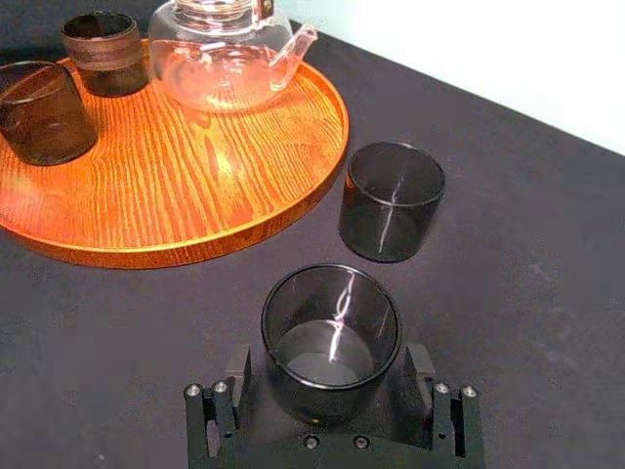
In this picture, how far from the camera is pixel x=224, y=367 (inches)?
8.6 in.
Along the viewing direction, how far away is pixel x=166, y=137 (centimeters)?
The camera is 35.3 cm from pixel x=166, y=137.
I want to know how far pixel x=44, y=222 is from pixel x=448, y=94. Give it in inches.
It comes to 16.2 in.
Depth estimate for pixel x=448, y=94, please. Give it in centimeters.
Roughly 43.4 cm from the viewpoint.
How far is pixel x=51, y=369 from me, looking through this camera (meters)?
0.213 m or so.
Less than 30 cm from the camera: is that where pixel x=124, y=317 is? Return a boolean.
True
